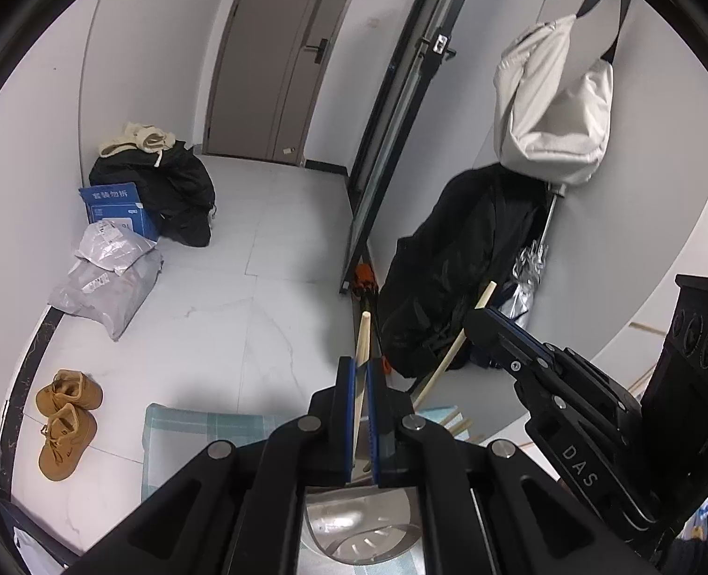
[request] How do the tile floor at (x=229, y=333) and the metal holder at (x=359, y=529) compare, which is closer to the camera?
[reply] metal holder
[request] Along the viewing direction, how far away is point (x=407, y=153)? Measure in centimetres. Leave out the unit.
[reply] 101.2
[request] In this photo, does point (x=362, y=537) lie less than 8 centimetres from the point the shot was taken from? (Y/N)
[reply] N
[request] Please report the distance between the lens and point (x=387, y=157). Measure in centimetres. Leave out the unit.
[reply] 81.3
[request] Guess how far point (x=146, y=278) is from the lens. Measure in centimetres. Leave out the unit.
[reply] 82.4
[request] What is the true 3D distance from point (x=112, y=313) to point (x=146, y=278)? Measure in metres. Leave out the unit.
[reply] 0.213
